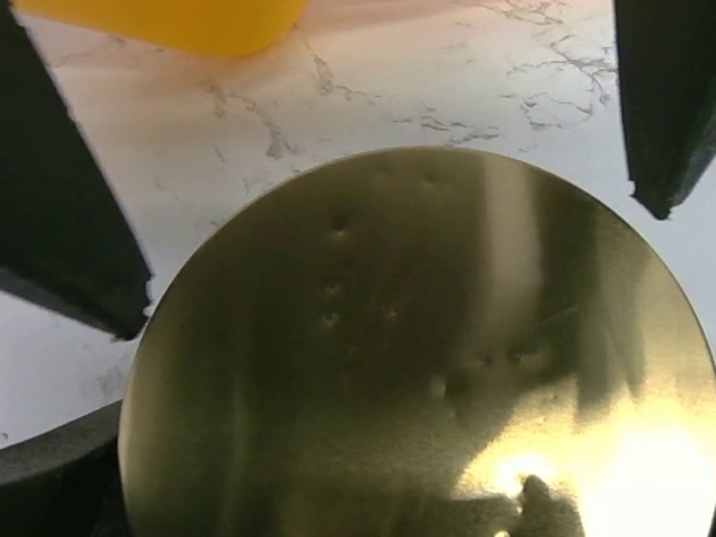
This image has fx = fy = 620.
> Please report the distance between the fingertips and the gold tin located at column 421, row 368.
2.6 inches.
